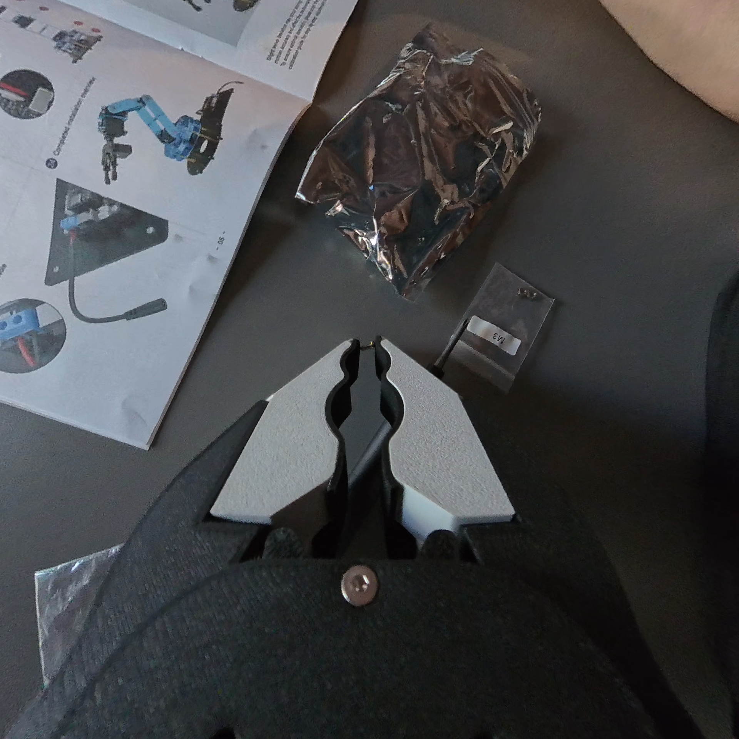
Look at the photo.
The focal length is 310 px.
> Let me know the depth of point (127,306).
14.8 cm
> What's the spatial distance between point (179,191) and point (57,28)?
10.6 cm
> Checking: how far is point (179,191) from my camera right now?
15.6 cm
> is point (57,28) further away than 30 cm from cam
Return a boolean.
false
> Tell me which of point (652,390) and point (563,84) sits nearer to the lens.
point (652,390)
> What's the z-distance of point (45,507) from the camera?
13.2 cm
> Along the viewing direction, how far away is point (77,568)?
12.9 cm
